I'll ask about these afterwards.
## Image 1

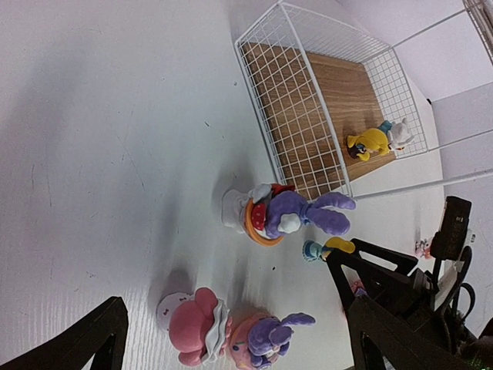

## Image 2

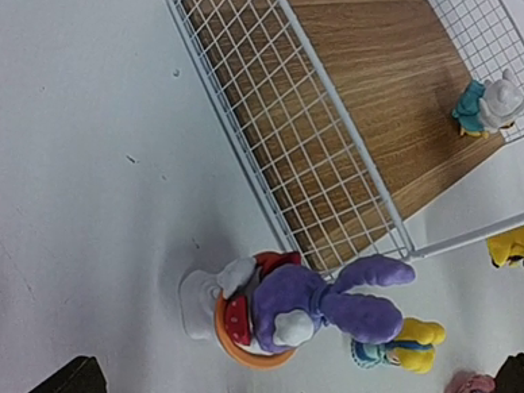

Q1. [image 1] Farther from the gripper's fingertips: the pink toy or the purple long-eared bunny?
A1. the purple long-eared bunny

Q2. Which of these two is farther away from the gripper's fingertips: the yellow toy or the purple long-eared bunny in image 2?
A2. the yellow toy

